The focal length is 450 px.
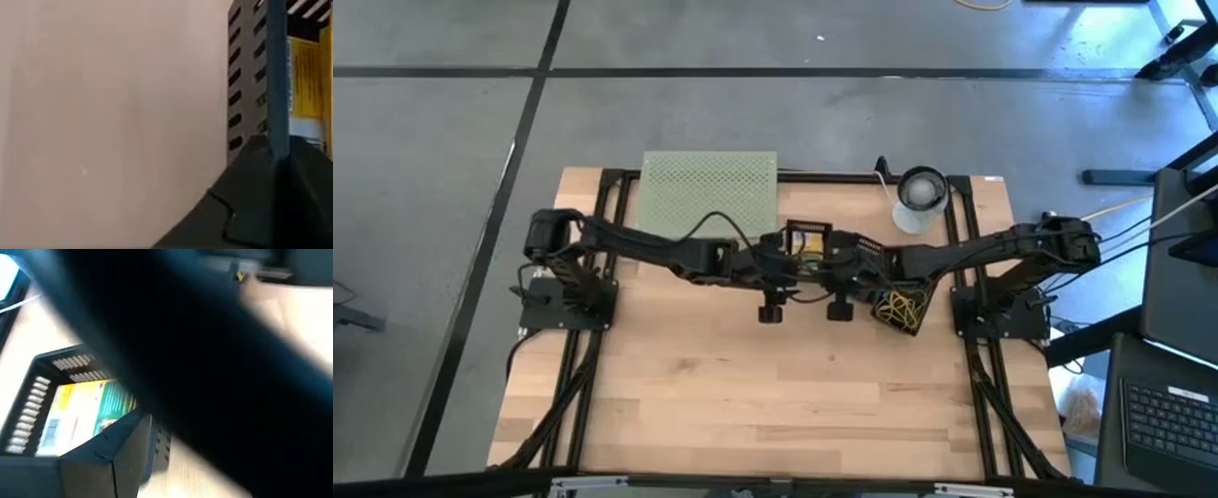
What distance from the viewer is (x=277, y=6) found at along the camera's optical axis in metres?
0.106

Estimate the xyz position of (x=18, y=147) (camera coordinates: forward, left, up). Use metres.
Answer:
(0.193, 0.058, -0.009)

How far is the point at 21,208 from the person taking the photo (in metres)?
0.187

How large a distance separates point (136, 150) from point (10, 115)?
0.053 meters

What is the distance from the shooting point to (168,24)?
216 mm

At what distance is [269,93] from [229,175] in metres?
0.026

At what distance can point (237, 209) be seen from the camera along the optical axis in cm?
6.9

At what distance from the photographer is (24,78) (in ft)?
0.657

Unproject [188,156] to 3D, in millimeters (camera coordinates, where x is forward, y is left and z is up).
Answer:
(201, -10, -14)

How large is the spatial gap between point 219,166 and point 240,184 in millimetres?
125

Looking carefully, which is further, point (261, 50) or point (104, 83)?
point (104, 83)

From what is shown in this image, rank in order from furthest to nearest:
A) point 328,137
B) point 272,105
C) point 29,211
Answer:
point 29,211 > point 328,137 > point 272,105

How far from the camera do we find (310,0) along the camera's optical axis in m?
0.149

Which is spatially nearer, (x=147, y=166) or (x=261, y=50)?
(x=261, y=50)

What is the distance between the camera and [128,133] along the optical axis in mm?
200

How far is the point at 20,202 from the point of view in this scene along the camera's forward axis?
0.188 m

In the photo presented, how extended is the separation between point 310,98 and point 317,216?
8.2 cm

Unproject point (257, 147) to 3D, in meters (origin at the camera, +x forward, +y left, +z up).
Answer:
(0.096, -0.020, -0.005)

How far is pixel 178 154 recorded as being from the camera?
0.201 m

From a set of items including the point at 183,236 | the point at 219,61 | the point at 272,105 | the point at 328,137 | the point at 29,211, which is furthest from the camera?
the point at 219,61

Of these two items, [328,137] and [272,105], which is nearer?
[272,105]

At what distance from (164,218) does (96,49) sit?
80 mm

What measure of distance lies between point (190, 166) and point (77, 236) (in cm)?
5.3
